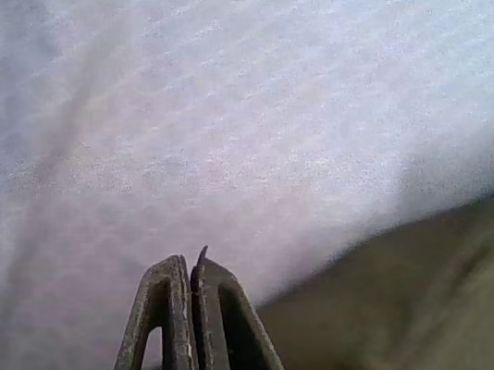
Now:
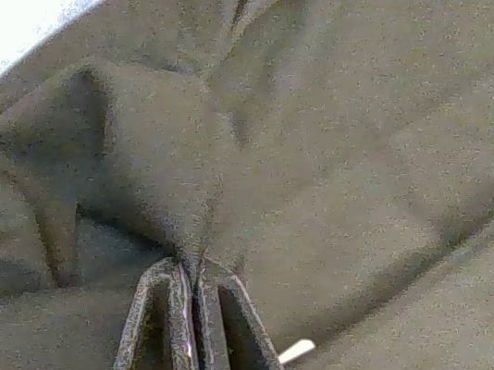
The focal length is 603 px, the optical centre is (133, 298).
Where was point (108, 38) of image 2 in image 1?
[335, 293]
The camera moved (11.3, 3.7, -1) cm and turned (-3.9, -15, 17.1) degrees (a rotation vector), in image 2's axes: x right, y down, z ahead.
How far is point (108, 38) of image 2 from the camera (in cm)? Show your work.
Same point in image 1: (335, 293)
Lens distortion: small
Corrected for the turn = (335, 293) rotated by (3.9, 15, -17.1) degrees = (513, 155)
Disparity in x = 513 − 108 = 405 px
Pixels from centre = 513 − 133 = 380 px
Depth = (focal length × move right − pixels from centre × move ahead) ÷ disparity = (603 × 11.3 − 380 × (-1)) ÷ 405 = (6813.9 − (-380)) ÷ 405 = 7193.9 ÷ 405 = 17.8 cm
